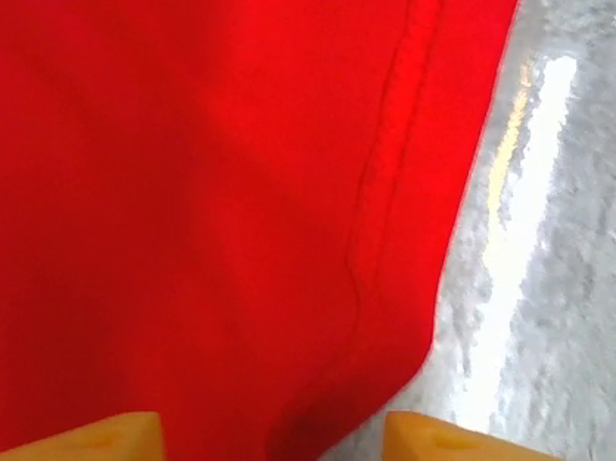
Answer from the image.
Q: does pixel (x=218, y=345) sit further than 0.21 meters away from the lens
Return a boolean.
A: False
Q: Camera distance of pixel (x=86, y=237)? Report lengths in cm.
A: Around 12 centimeters
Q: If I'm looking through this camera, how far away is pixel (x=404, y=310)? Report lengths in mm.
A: Around 119 millimeters
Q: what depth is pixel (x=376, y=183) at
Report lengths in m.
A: Around 0.12 meters
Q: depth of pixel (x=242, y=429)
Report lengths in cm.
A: Around 12 centimeters
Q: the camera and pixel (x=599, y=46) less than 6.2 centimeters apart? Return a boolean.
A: False
